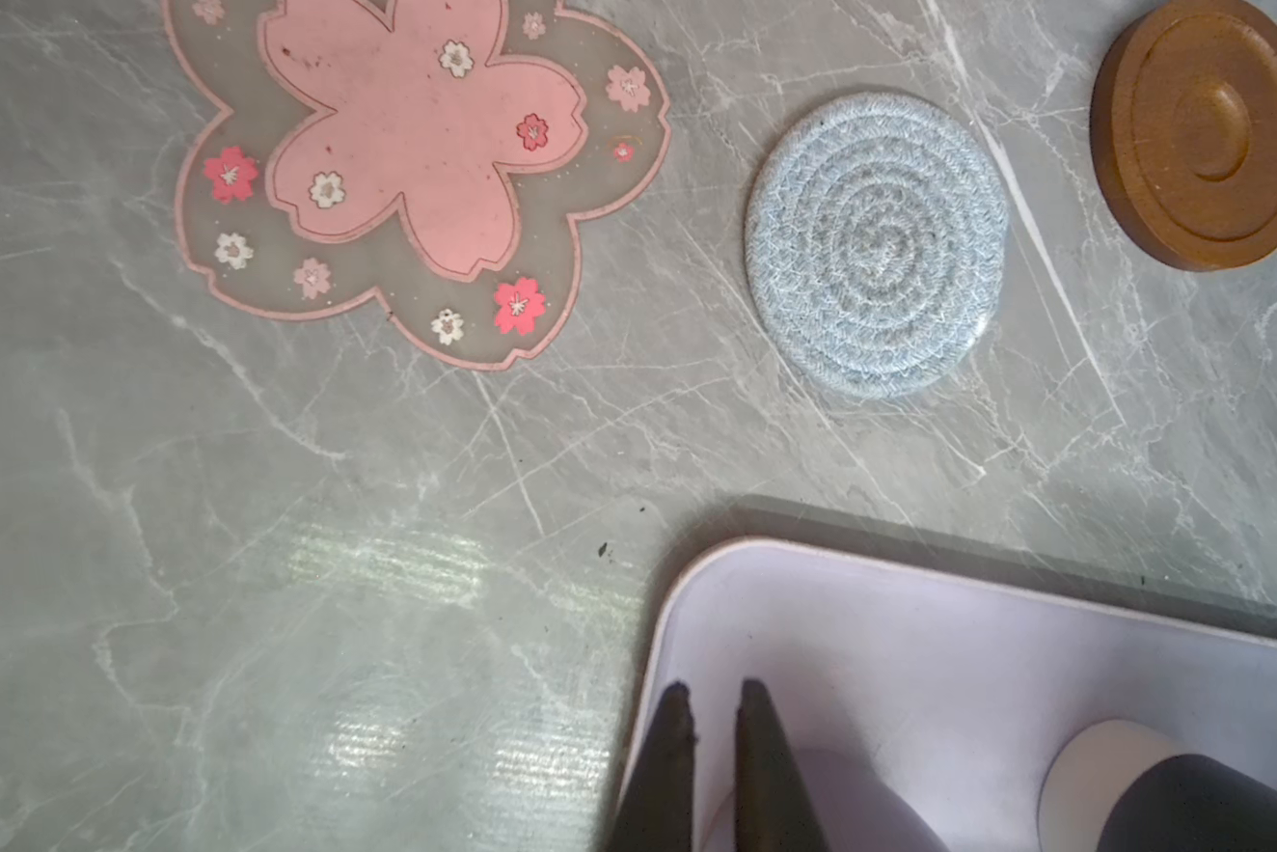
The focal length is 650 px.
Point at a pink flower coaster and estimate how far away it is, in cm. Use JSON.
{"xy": [440, 117], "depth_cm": 21.2}
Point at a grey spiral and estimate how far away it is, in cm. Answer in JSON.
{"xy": [877, 218], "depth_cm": 24.2}
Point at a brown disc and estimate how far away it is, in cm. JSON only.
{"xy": [1205, 105], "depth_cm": 28.0}
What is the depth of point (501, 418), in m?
0.217
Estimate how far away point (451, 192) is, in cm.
21.2
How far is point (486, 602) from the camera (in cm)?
21.5
